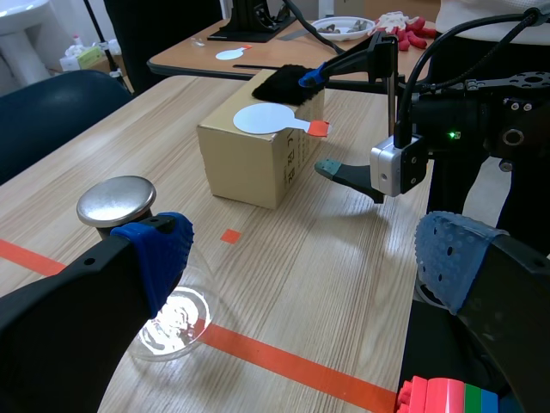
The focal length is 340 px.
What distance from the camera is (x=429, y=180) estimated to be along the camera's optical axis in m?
0.433

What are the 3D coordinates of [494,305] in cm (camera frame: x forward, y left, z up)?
(8.4, -5.4, -2.3)

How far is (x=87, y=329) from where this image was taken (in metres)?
0.075

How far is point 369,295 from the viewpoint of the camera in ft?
1.053

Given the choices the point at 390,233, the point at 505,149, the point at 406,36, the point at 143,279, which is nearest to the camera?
the point at 143,279

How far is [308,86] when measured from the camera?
0.383 meters

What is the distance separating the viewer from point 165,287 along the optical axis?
0.348 feet

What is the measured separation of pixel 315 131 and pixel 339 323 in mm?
192

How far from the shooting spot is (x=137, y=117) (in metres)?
0.620

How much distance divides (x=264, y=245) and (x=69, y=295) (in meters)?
0.310

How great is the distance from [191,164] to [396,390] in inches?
15.19

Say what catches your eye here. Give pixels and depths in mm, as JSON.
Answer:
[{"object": "flask", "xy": [117, 201], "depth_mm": 211}]

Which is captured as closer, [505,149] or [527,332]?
[527,332]

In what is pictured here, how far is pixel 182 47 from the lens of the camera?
2.880 ft

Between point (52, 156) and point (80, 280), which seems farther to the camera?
point (52, 156)

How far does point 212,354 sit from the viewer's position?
29.1 cm

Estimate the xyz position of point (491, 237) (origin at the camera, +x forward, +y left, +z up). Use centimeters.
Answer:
(8.5, -5.5, -0.6)

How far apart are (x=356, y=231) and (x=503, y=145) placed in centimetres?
16.1
